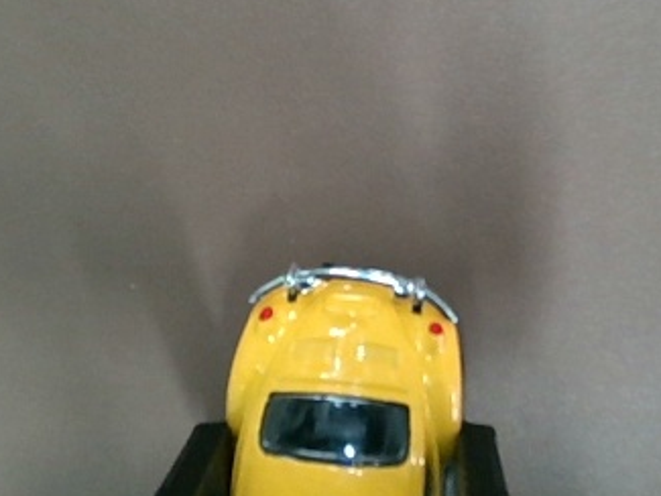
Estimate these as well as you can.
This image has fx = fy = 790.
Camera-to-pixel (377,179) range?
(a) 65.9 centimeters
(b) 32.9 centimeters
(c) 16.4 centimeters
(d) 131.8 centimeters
c

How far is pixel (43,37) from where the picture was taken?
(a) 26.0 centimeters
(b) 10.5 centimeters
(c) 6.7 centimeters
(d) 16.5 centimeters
d

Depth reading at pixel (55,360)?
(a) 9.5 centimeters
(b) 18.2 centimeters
b

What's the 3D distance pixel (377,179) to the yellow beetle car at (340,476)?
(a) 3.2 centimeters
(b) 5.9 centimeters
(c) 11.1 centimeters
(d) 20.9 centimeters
b

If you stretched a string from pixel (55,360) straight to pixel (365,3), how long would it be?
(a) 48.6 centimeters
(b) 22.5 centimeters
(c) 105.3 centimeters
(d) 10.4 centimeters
d

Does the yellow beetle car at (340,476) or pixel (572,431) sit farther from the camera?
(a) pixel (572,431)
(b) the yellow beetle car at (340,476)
a

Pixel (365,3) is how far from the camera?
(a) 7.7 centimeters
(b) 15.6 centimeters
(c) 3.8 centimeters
b

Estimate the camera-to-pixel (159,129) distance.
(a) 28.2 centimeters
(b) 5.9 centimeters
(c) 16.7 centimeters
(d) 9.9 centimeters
c

